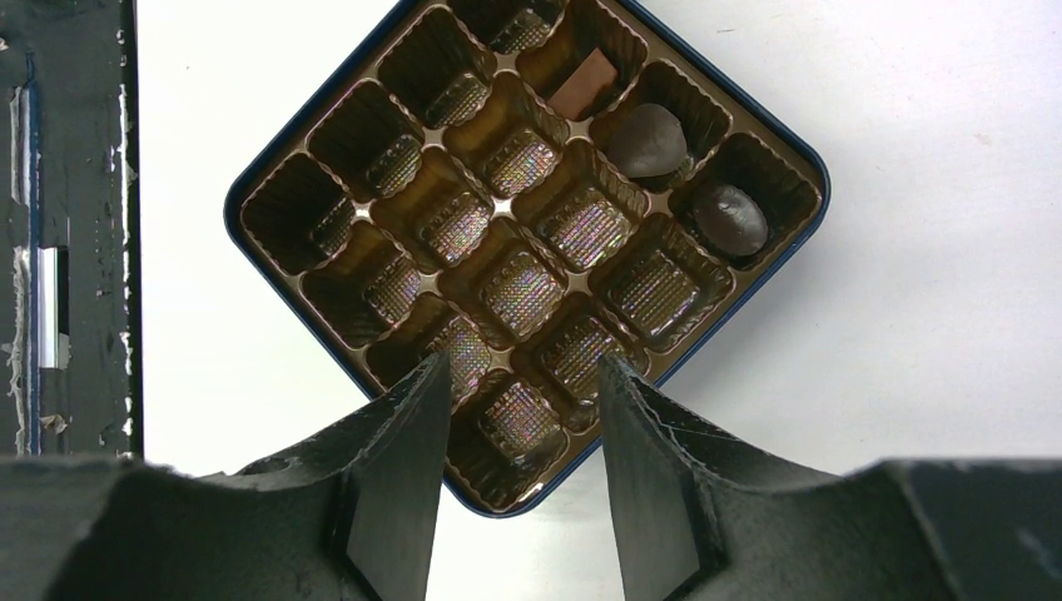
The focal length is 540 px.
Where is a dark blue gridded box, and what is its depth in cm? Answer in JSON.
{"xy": [440, 219], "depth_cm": 26.3}
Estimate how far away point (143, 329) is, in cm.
29.8
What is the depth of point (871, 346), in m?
0.234
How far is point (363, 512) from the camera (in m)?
0.068
